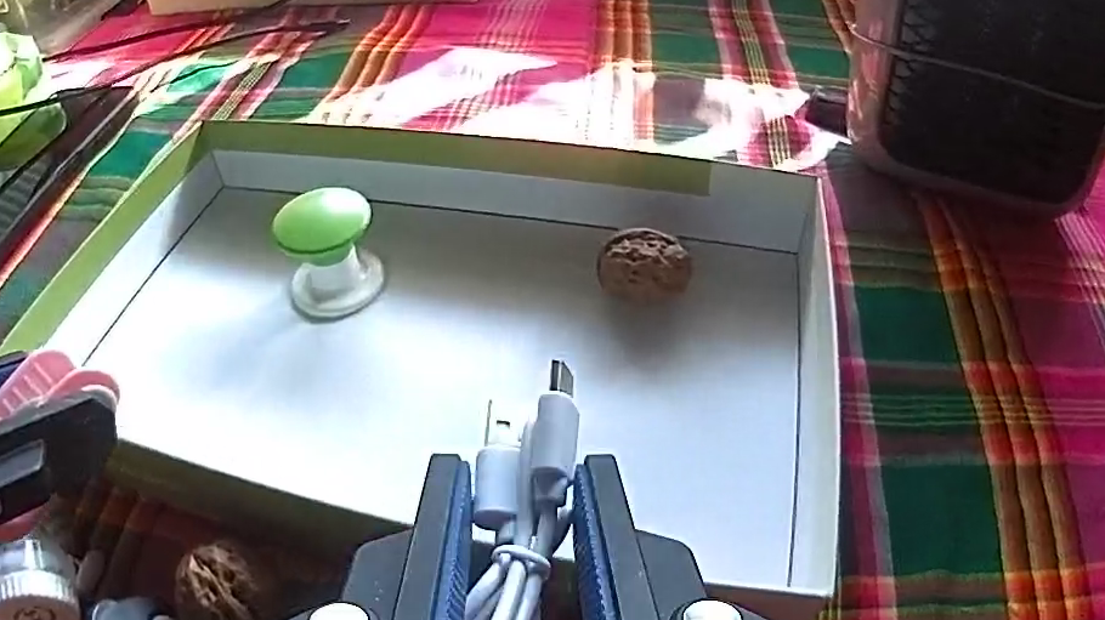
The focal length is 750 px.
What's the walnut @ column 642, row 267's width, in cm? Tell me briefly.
The real width of the walnut @ column 642, row 267 is roughly 2.9 cm.

